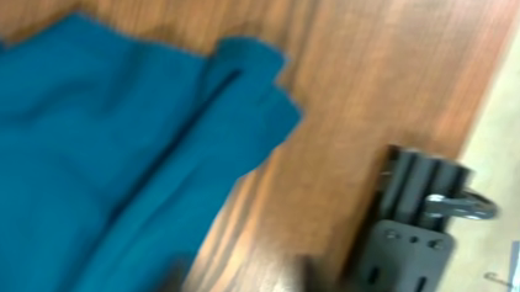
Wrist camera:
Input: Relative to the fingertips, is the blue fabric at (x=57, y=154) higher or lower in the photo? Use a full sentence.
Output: In the photo, the blue fabric at (x=57, y=154) appears higher than the fingertips.
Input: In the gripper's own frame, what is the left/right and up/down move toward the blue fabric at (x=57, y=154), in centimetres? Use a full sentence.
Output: In gripper coordinates, pointing the fingers straight at the blue fabric at (x=57, y=154) calls for a shift of 13.9 centimetres to the left and 6.5 centimetres down.
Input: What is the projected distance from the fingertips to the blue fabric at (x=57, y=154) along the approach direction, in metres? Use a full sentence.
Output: The along-axis distance from the fingertips to the blue fabric at (x=57, y=154) works out to 0.174 metres.
